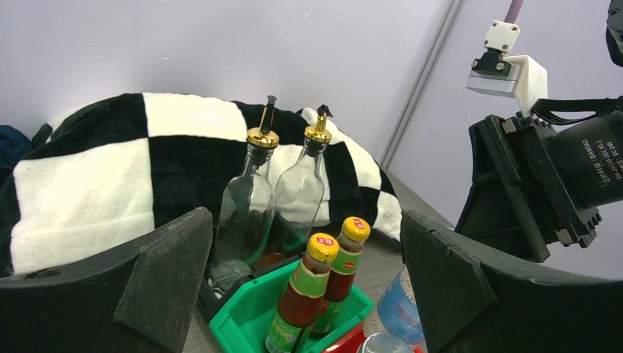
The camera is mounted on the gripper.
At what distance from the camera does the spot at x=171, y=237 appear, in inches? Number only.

4.2

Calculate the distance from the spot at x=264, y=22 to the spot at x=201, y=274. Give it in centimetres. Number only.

65.4

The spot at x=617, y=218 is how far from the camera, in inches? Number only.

23.6

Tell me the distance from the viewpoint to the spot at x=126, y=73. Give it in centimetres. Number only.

60.2

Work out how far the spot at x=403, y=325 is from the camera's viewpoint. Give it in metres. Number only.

0.305

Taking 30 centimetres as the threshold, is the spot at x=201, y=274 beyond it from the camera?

no

